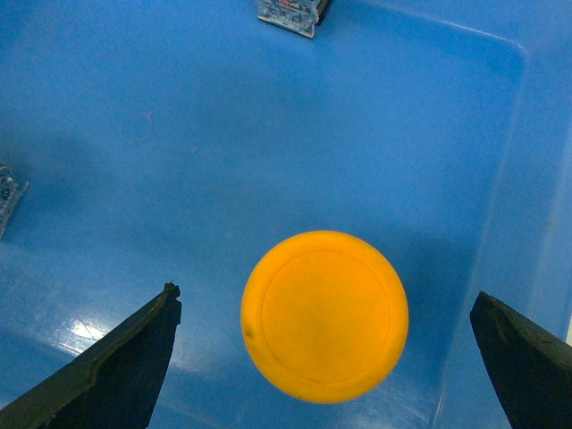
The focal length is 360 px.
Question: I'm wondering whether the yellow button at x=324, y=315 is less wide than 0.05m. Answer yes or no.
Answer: Yes.

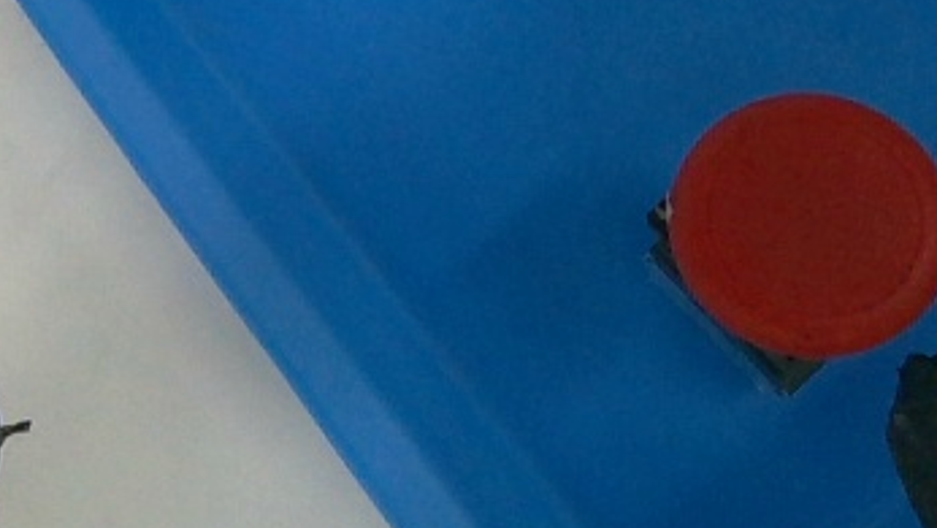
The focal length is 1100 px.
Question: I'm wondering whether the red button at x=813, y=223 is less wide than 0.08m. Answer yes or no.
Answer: Yes.

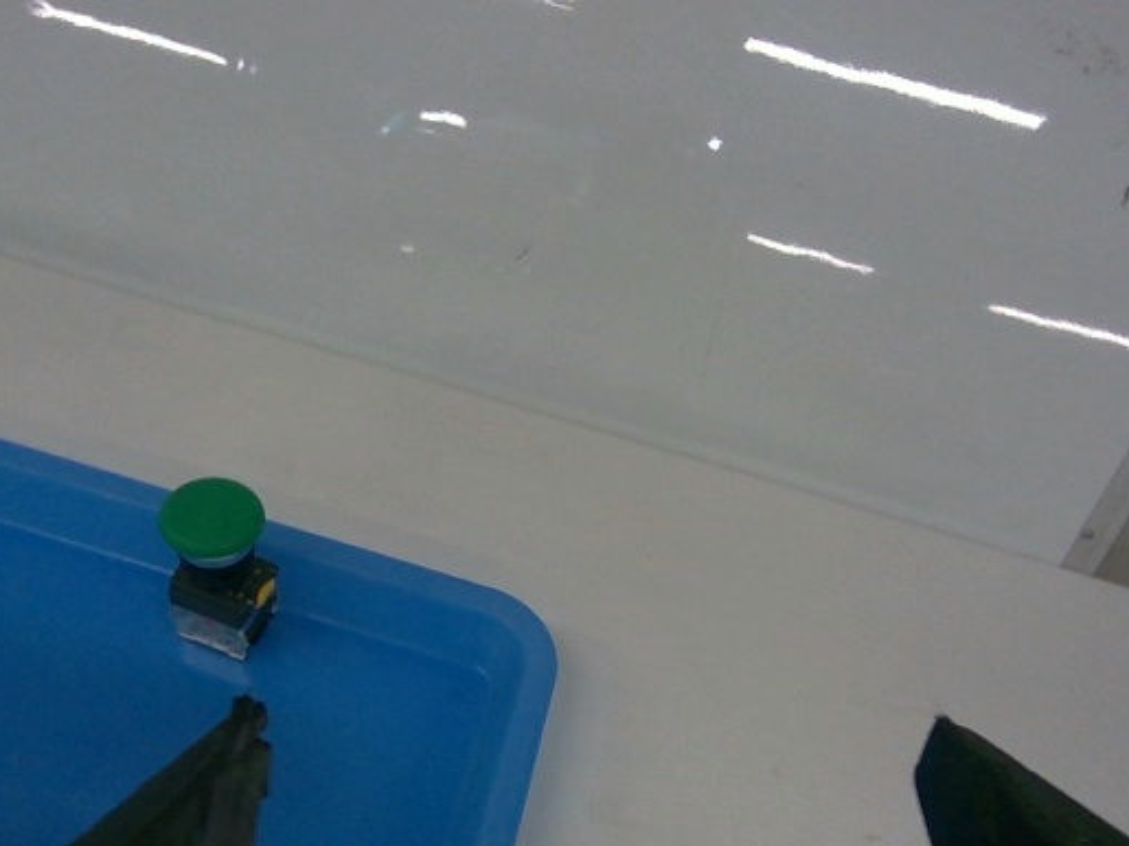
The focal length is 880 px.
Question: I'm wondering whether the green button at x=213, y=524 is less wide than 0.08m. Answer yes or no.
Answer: Yes.

